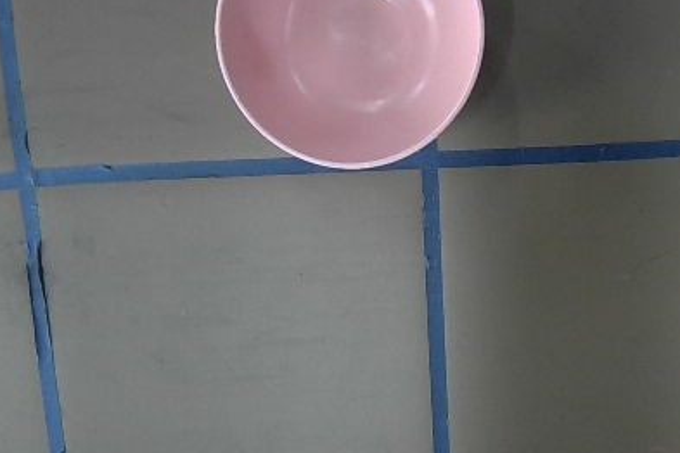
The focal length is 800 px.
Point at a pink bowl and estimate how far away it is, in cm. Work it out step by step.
Location: (350, 11)
Edge pixels: (215, 31), (481, 31)
Apparent span = 481 - 215 = 266 px
True span ≈ 13.3 cm
Distance = focal length × true span / apparent span = 800 × 13.3 / 266 = 40.0 cm
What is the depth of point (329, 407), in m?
0.486
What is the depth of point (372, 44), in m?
0.443
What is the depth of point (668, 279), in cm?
46.4
